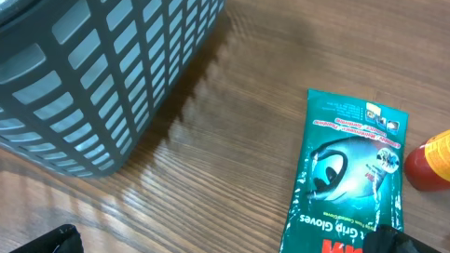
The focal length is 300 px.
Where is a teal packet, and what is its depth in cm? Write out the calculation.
Pixel: (346, 196)
Endpoints: (292, 194), (401, 214)
Size in pixels = √((401 − 292)² + (214 − 194)²) = 111 px
True size ≈ 12.9 cm
Depth = focal length × true size / size in pixels = 300 × 12.9 / 111 = 34.9 cm
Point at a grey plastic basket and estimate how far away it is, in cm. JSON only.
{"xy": [62, 48], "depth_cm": 16.2}
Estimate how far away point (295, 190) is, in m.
0.362
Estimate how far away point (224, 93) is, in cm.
43.1
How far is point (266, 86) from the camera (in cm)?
44.1
